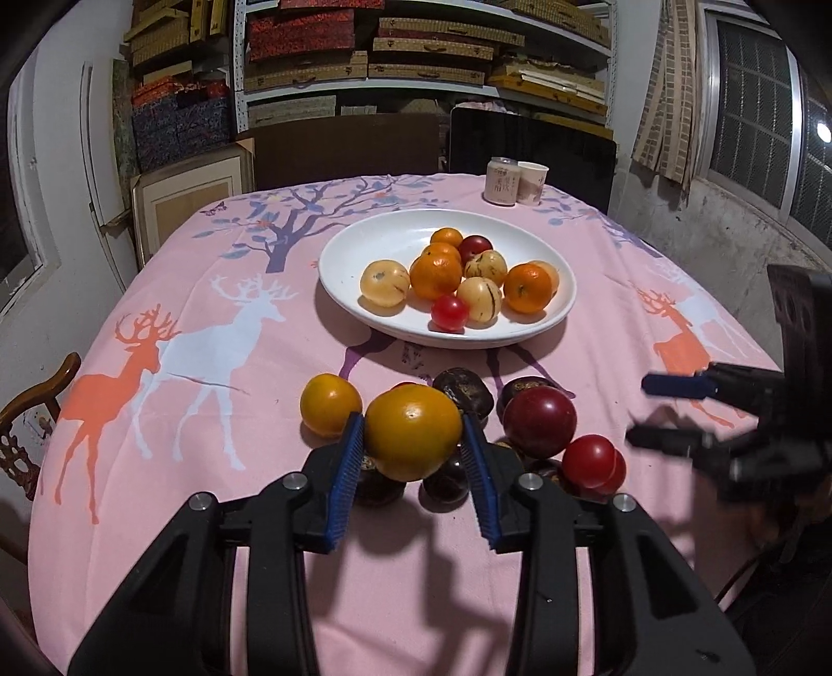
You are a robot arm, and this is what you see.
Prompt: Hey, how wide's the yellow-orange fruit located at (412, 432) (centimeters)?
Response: 3.6

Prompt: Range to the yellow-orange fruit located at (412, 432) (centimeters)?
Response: 10.4

